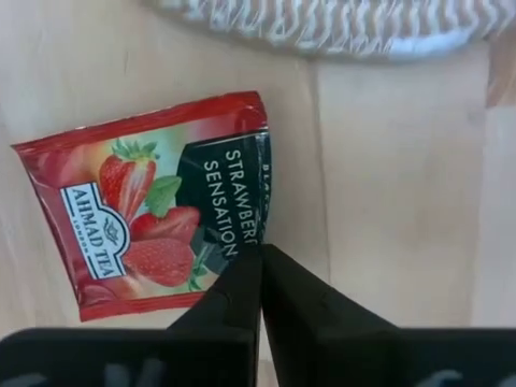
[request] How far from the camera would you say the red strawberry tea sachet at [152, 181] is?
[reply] The red strawberry tea sachet at [152, 181] sits about 3.9 inches away.
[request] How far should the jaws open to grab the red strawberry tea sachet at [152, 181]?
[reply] That'd be about 2.6 inches.
